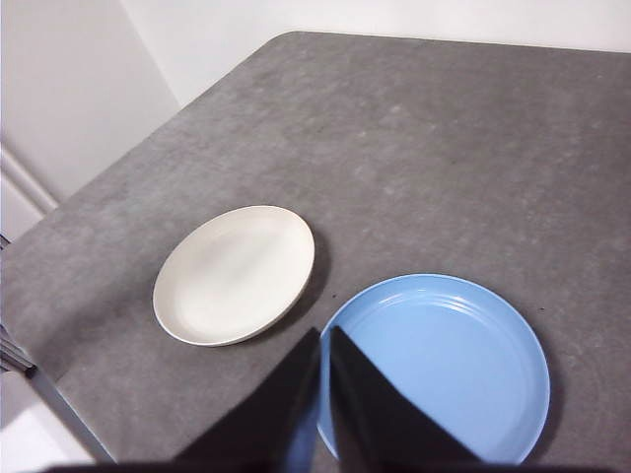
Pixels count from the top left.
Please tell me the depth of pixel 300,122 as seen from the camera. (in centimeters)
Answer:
~73.1 centimeters.
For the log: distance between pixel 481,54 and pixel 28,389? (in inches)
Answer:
~30.9 inches.
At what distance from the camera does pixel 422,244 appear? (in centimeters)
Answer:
~49.8 centimeters.
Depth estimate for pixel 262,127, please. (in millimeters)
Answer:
~752 millimeters.
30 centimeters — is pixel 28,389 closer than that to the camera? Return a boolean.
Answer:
False
